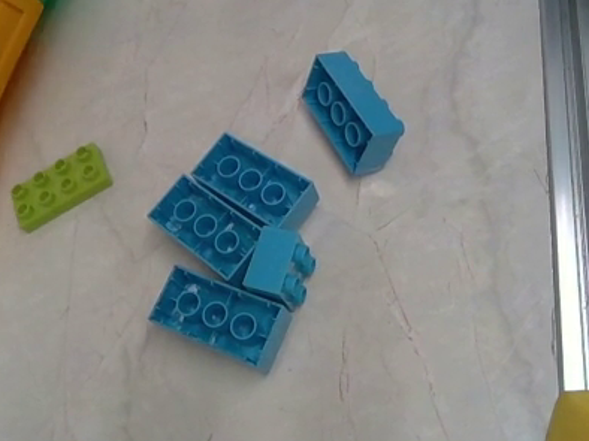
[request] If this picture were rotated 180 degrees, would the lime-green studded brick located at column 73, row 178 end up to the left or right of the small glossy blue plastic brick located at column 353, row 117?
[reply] Right.
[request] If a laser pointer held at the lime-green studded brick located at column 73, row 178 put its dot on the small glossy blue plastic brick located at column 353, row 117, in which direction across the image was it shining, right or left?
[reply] Right.
